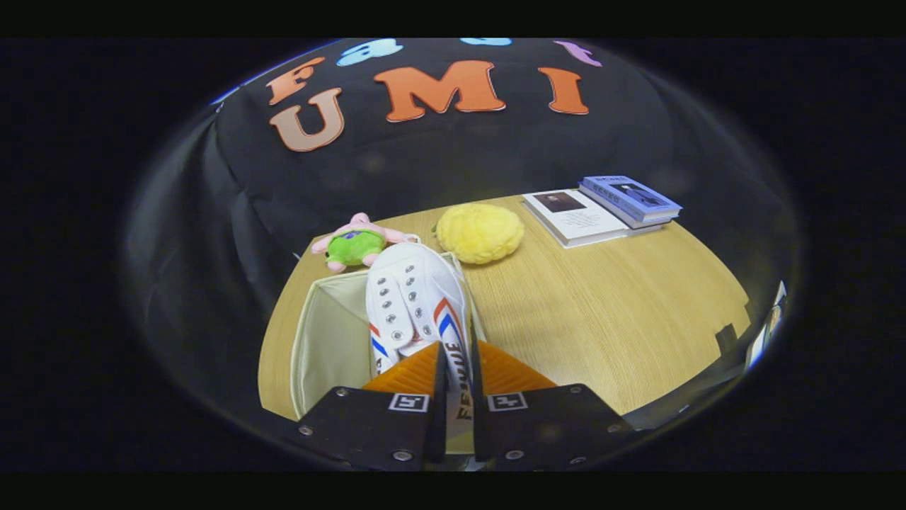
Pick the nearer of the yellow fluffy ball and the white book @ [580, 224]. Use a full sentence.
Comparing the yellow fluffy ball and the white book @ [580, 224], the smaller distance from the camera belongs to the yellow fluffy ball.
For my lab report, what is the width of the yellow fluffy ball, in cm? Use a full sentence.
The real width of the yellow fluffy ball is roughly 16.9 centimetres.
